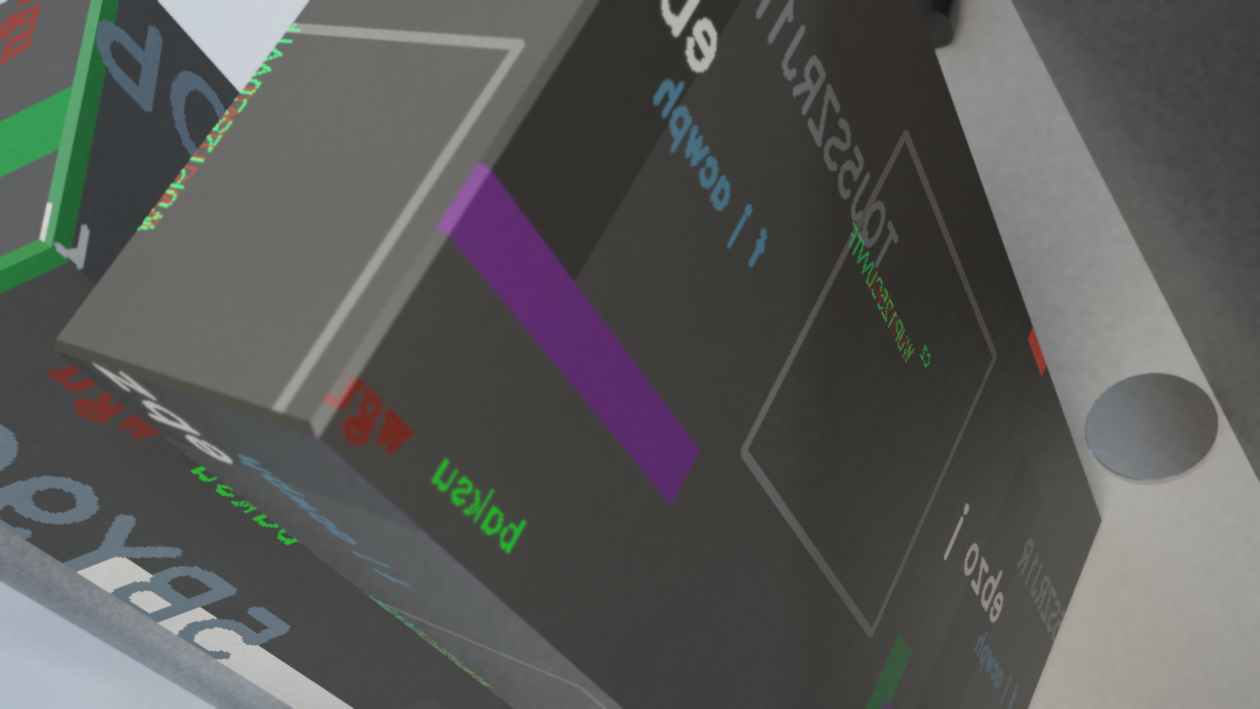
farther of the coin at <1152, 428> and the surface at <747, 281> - the coin at <1152, 428>
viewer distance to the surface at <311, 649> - 7.4 in
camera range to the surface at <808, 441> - 6.5 in
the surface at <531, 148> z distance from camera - 4.6 in
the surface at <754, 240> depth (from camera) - 5.8 in
